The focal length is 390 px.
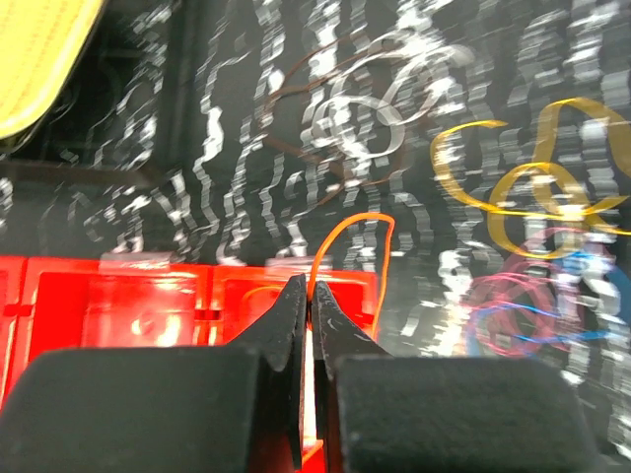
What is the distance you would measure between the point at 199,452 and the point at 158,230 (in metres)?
0.333

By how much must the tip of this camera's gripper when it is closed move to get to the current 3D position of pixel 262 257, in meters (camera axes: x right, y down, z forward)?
(-0.048, -0.003, 0.204)

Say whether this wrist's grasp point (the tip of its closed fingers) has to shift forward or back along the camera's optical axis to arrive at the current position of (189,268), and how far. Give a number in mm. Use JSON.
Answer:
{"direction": "forward", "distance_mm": 115}

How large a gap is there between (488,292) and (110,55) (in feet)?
1.418

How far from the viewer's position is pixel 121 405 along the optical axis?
0.030m

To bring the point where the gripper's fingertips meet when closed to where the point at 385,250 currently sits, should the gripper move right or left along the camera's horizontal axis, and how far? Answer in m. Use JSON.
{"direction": "right", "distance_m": 0.068}

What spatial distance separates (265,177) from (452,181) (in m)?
0.191

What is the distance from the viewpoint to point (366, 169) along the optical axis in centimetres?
38.3

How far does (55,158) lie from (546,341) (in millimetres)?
499

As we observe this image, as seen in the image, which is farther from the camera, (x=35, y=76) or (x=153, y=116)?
(x=153, y=116)

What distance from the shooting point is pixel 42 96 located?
0.961ft

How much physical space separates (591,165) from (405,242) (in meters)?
0.243

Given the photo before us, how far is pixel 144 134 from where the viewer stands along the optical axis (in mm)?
353

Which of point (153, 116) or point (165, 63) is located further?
point (153, 116)

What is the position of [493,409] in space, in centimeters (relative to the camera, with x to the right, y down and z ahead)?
(1.4, 1.4, 3.1)

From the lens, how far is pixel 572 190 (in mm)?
418

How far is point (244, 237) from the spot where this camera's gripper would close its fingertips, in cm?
21.5

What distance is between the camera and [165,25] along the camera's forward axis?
374mm

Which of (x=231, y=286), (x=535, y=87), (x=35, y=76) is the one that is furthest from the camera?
(x=535, y=87)

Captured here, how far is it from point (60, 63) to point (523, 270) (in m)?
0.457

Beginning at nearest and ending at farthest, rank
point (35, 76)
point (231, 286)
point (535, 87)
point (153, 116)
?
point (231, 286)
point (35, 76)
point (153, 116)
point (535, 87)

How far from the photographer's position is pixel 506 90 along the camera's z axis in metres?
0.426

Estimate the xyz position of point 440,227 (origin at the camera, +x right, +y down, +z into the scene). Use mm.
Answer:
(124, -13, 386)

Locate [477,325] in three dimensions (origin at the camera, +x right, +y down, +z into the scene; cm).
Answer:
(15.8, 8.4, 37.6)

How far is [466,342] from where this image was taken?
0.372 m

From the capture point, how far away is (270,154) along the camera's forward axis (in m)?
0.370
